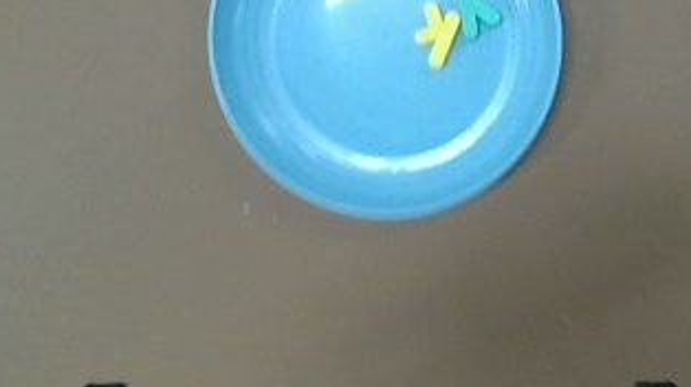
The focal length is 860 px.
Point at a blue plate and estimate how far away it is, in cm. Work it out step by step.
Location: (331, 93)
Opposite edges: (210, 39), (562, 39)
Apparent size = 562 - 210 = 352 px
Real size ≈ 20.0 cm
Distance from the camera = focal length * real size / apparent size = 860 * 20.0 / 352 = 48.9 cm
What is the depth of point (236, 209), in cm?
51.5
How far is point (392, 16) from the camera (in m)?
0.491
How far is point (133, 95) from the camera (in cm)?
51.5
